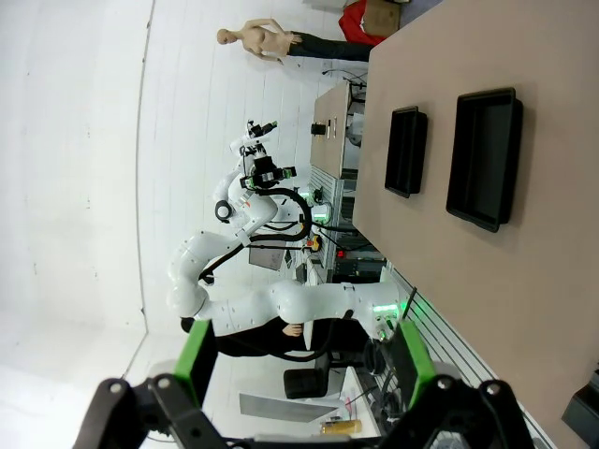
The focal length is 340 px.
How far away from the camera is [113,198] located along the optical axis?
3298 millimetres

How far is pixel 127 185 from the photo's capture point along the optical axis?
129.62 inches

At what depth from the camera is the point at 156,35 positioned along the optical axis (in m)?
2.982

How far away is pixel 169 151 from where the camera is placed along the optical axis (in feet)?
10.804

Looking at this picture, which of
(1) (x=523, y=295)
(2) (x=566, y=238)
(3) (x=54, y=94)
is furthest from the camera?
(3) (x=54, y=94)

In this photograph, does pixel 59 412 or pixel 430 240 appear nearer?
pixel 430 240

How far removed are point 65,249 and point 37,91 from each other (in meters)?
1.981

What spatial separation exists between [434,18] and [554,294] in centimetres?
57.9

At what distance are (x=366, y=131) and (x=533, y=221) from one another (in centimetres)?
73.6

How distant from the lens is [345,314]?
1009 mm

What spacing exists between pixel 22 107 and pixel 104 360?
10.438 ft

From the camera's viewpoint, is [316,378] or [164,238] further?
[164,238]

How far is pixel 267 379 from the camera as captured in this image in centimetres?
321.4

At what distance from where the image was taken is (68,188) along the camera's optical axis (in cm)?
319.2

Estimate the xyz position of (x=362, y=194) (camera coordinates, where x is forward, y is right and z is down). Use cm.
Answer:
(103.2, 19.8, -12.0)

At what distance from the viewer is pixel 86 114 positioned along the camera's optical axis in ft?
10.003

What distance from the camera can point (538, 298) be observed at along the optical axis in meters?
0.325

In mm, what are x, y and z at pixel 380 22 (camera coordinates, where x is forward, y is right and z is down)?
(2687, 770, -1993)

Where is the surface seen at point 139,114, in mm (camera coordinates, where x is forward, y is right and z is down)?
(3158, -1712, -1263)

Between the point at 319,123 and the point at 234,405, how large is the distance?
258.6cm

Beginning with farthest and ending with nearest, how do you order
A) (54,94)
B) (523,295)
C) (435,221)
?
1. (54,94)
2. (435,221)
3. (523,295)

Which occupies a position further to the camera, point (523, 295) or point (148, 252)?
point (148, 252)

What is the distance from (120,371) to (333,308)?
2.924 m
